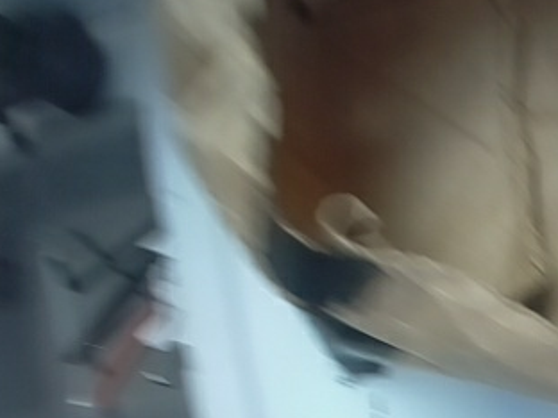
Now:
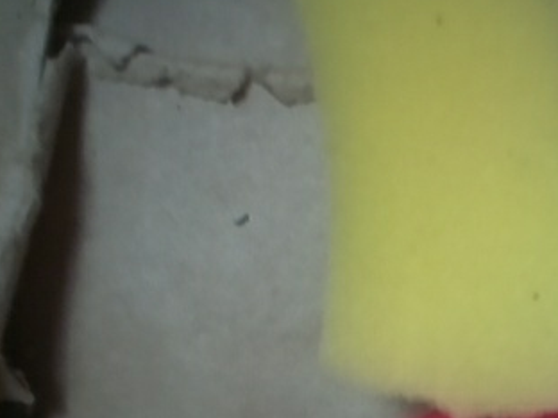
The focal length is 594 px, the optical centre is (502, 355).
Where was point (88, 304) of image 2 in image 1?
[548, 196]
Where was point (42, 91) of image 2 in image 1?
[519, 133]
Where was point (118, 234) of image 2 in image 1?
[553, 173]
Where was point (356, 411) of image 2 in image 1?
out of view
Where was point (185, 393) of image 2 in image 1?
out of view
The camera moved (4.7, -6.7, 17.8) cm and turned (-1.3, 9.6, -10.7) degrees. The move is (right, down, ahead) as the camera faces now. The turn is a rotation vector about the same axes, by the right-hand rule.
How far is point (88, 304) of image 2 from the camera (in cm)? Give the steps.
Match in image 1: (548, 196)
Lens distortion: too large to triangulate
Estimated depth ~ 7.8 cm
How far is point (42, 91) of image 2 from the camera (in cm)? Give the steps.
Match in image 1: (519, 133)
Lens distortion: too large to triangulate
Estimated depth ~ 7.5 cm
